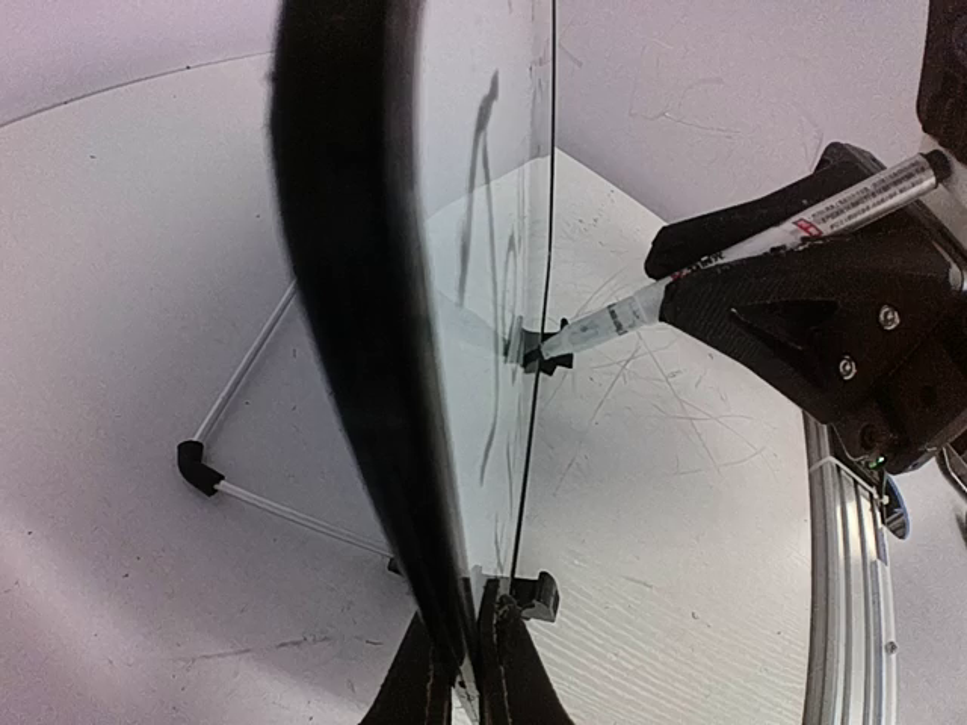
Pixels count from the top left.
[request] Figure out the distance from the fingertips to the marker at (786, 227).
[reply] 12 centimetres
